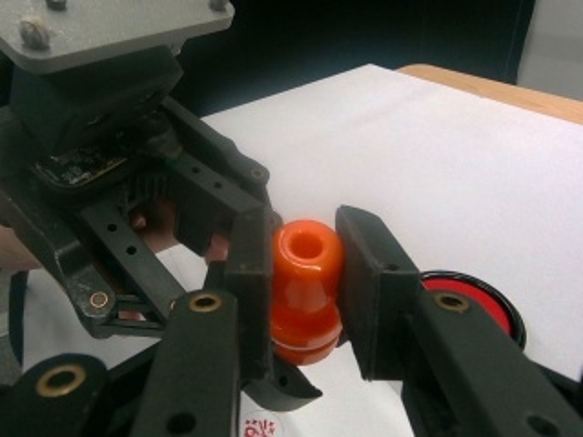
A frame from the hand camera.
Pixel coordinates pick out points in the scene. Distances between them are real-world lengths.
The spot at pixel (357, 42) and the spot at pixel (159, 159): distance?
0.905 m
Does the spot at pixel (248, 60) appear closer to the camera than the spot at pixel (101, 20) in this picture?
Nope
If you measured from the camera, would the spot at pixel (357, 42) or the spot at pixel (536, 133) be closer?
The spot at pixel (536, 133)
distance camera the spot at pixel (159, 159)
0.138 m
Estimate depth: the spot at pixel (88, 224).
0.118 m
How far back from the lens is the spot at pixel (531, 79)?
1.544 m
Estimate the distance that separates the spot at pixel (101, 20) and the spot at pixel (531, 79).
1.804 m
